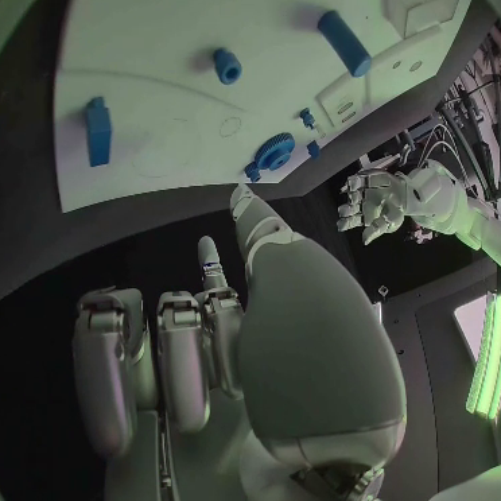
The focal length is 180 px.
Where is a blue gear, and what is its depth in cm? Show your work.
Location: (276, 150)
Endpoints: (259, 169), (291, 136)
Size in the image = √((291 − 259)² + (169 − 136)²) = 46 px
Actual size ≈ 5.8 cm
Distance = focal length × actual size ÷ size in the image = 180 × 5.8 ÷ 46 = 22.7 cm
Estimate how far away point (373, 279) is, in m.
2.91
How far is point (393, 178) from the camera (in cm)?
24.7
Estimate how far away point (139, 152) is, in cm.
11.6
